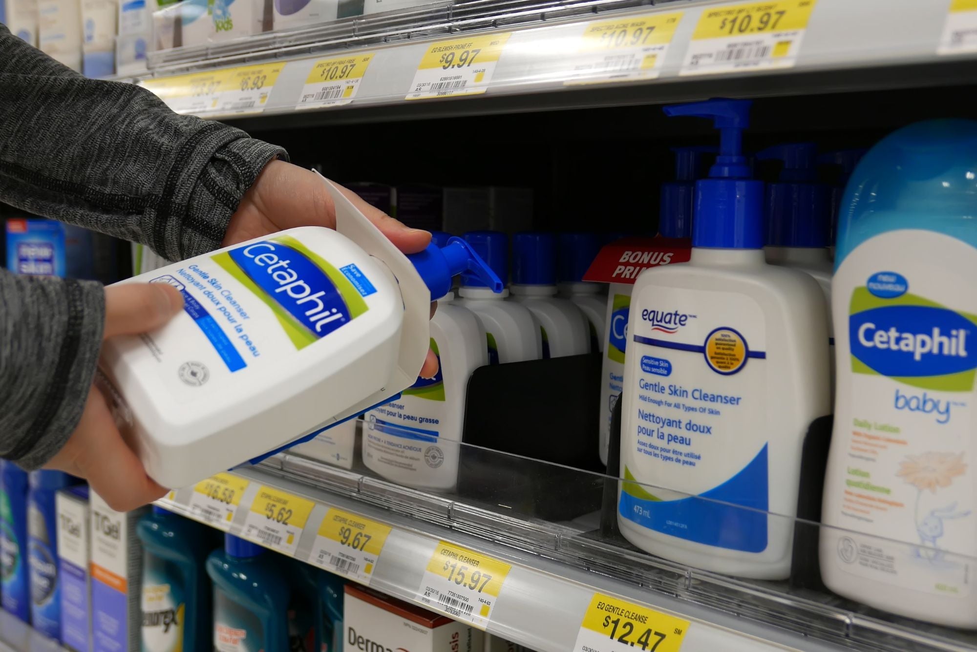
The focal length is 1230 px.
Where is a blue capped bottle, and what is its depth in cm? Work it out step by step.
Location: (719, 381)
Endpoints: (711, 568), (734, 103)
Apparent size = sqrt((734 - 711)^2 + (568 - 103)^2) = 466 px
Actual size ≈ 19.6 cm
Depth = focal length * actual size / apparent size = 1230 * 19.6 / 466 = 51.7 cm
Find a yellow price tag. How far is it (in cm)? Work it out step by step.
Location: (623, 49)
Endpoints: (567, 73), (681, 18)
Apparent size = sqrt((681 - 567)^2 + (73 - 18)^2) = 127 px
Actual size ≈ 5.3 cm
Depth = focal length * actual size / apparent size = 1230 * 5.3 / 127 = 51.3 cm
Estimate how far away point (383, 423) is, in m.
0.655
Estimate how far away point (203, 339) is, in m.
0.481
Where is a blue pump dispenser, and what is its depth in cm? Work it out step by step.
Location: (726, 180)
Endpoints: (718, 98), (732, 247)
Apparent size = sqrt((732 - 718)^2 + (247 - 98)^2) = 150 px
Actual size ≈ 6.3 cm
Depth = focal length * actual size / apparent size = 1230 * 6.3 / 150 = 51.7 cm
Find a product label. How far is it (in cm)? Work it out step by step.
Location: (696, 417)
Endpoints: (690, 290), (702, 542)
Apparent size = sqrt((702 - 690)^2 + (542 - 290)^2) = 252 px
Actual size ≈ 10.7 cm
Depth = focal length * actual size / apparent size = 1230 * 10.7 / 252 = 52.2 cm
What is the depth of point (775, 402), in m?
0.506
